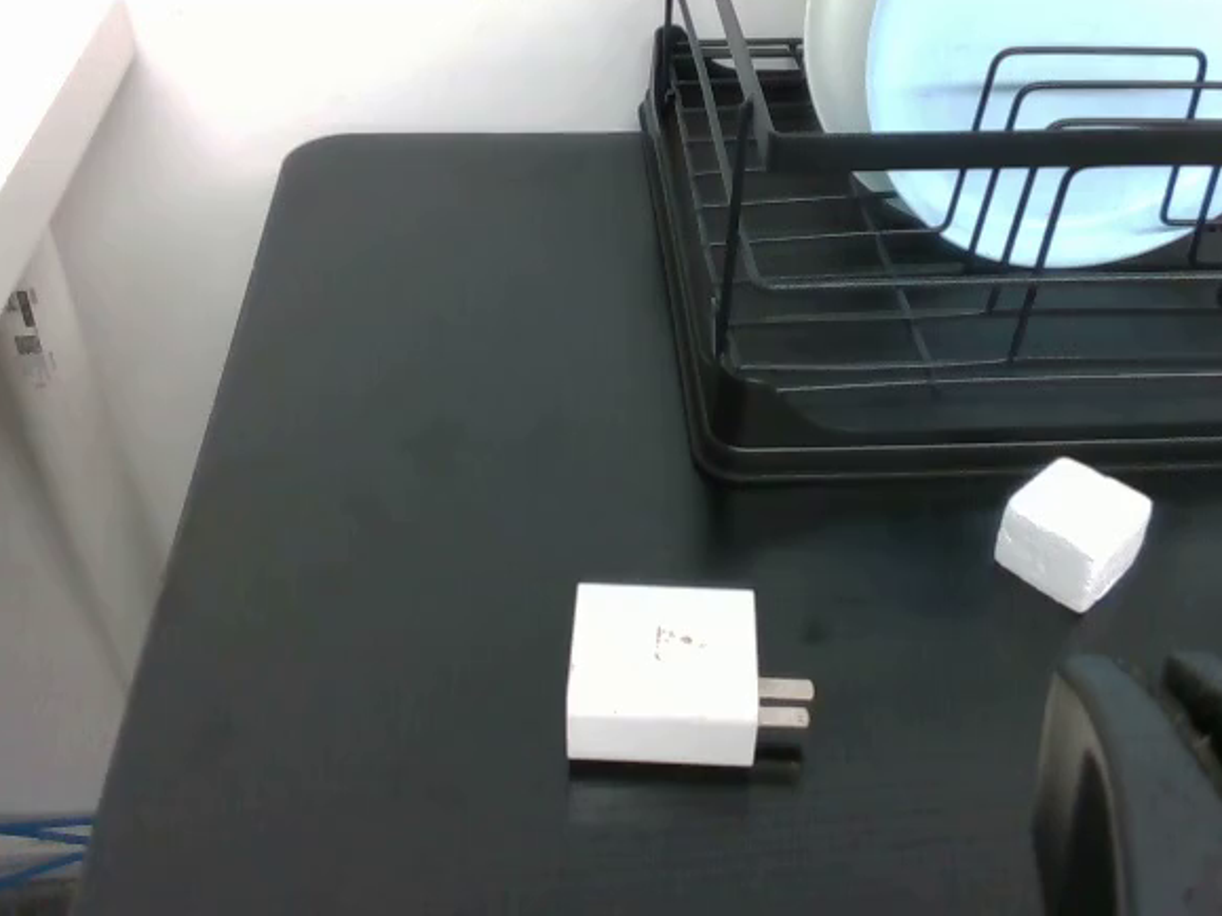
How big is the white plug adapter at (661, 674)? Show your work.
Real size ≈ 6.8 cm
Edge pixels: (570, 671), (806, 681)
Apparent size = √((806 - 570)² + (681 - 671)²) = 236 px
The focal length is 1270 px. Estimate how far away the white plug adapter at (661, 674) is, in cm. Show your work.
Distance from the camera = focal length × real size / apparent size = 1270 × 6.8 / 236 = 36.6 cm
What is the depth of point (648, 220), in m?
0.590
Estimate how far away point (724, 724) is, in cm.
34.3
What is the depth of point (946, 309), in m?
0.511
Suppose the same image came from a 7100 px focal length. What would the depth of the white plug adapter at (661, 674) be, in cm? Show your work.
Distance from the camera = focal length × real size / apparent size = 7100 × 6.8 / 236 = 204.6 cm
